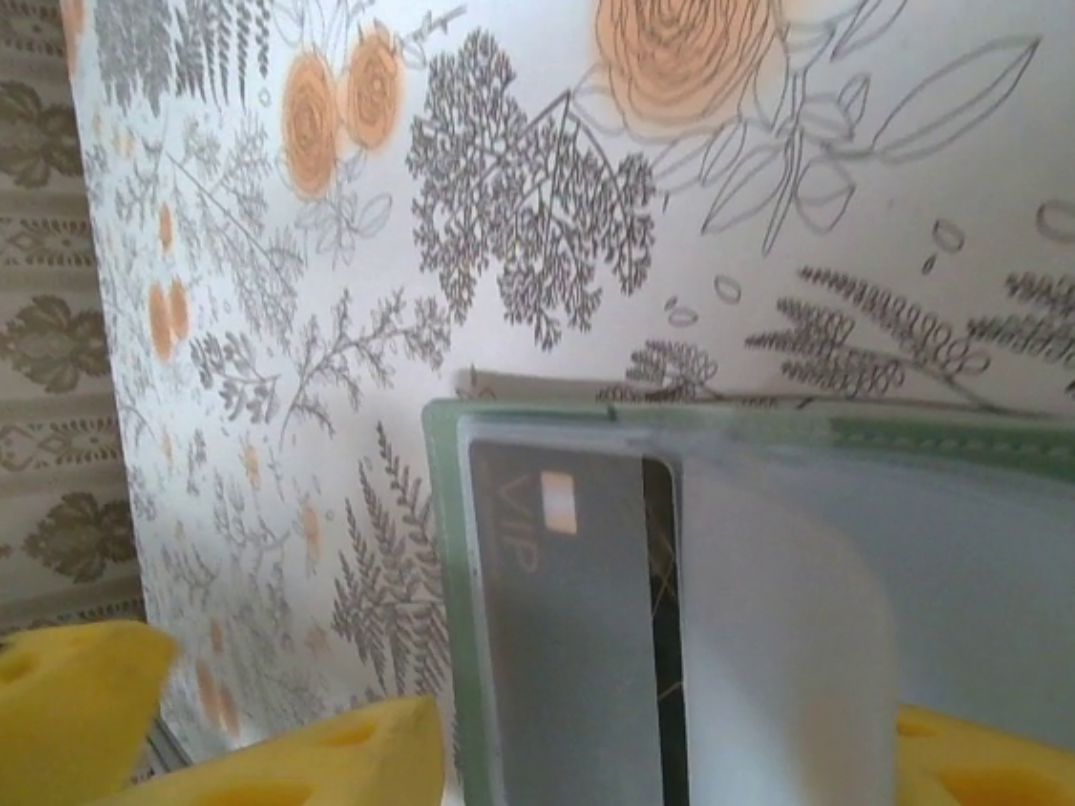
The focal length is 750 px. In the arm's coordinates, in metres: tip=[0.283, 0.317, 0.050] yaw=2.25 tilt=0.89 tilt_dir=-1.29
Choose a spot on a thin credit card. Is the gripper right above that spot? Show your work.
Thin credit card: at (575, 528)
Going straight down, the gripper lands at: (765, 660)
Gap right in the image ≈ -0.041 m
Gap up in the image ≈ 0.013 m
Image right, in the arm's axes = (cos(yaw), sin(yaw)) = (cos(2.25), sin(2.25)) = (-0.628, 0.778)
Image up, in the arm's axes = (-sin(yaw), cos(yaw)) = (-0.778, -0.628)
Move = gap right · image right + gap up · image up = -0.041 · (-0.628, 0.778) + 0.013 · (-0.778, -0.628) = (0.016, -0.040) m
Target = tip + move = (0.283, 0.317) + (0.016, -0.040) = (0.299, 0.277) m
Length of the move = √(0.016² + (-0.040)²) = 0.043 m
Lined up (within 0.02 m)? 0.043 ≥ 0.02, so no
